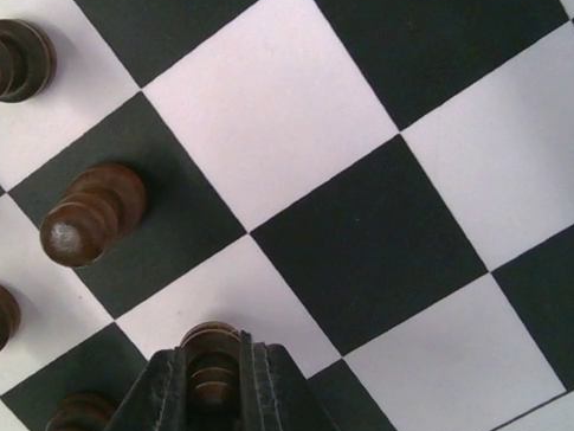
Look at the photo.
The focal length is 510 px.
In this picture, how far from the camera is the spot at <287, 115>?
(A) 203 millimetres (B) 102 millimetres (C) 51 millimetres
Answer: (B) 102 millimetres
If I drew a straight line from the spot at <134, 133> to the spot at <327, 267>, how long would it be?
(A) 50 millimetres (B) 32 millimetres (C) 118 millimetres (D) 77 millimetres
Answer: (A) 50 millimetres
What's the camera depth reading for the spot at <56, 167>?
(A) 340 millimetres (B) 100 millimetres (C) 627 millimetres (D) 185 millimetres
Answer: (B) 100 millimetres
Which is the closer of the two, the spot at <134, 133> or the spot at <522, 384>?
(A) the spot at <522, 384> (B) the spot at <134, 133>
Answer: (B) the spot at <134, 133>
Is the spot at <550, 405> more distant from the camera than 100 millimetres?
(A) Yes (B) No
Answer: (A) Yes
